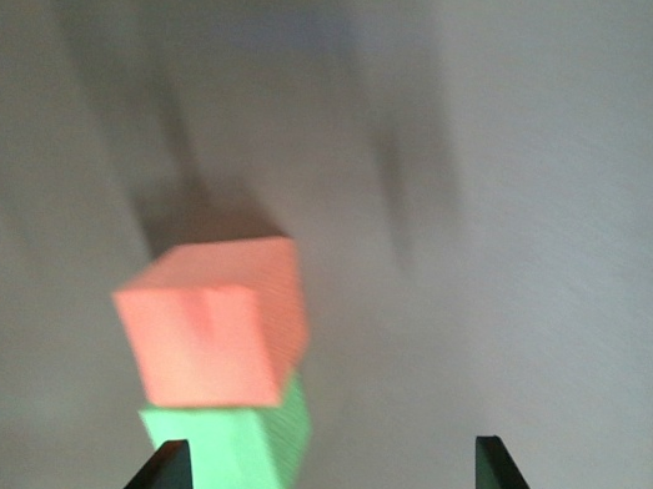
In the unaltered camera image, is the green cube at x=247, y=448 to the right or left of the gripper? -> left
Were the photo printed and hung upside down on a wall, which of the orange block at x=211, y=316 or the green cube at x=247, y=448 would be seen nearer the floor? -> the orange block
